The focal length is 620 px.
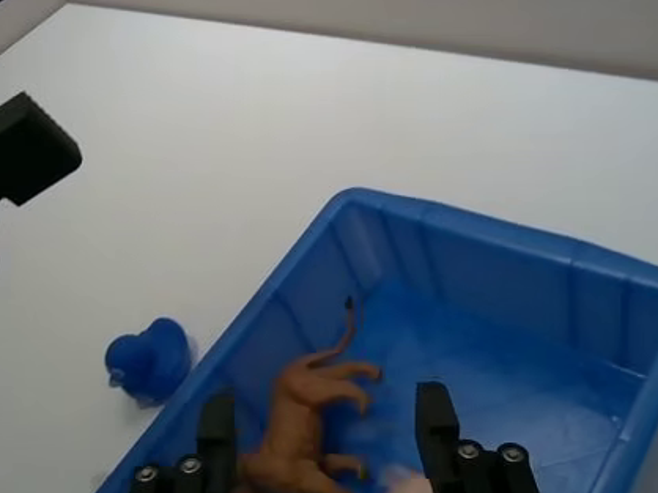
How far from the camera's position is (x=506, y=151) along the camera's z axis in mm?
420

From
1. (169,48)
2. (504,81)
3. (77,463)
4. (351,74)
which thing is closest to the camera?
(77,463)

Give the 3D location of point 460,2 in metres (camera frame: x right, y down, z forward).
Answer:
(0.100, -0.187, 0.479)

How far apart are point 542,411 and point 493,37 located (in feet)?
0.999

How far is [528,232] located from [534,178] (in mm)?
131

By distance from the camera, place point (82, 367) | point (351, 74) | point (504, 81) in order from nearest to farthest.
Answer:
point (82, 367), point (504, 81), point (351, 74)

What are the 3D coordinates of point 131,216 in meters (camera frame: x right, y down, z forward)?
(-0.164, -0.025, 0.508)

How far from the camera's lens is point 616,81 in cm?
42.7

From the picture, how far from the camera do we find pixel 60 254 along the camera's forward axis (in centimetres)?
50.7

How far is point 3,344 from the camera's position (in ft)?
1.508

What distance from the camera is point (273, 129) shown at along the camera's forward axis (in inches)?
20.53

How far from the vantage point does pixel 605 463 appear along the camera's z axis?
0.210 meters

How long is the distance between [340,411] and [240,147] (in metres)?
0.271

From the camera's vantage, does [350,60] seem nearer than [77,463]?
No

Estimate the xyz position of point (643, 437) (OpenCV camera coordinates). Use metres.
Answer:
(0.106, 0.064, 0.211)

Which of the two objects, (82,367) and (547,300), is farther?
(82,367)

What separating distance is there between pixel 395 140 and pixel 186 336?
207mm

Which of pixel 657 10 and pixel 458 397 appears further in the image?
pixel 657 10

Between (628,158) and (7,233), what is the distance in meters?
0.506

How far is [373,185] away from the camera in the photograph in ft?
1.449

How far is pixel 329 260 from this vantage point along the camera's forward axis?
332mm

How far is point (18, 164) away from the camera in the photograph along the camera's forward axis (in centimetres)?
12.9

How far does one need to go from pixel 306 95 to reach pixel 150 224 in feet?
0.568
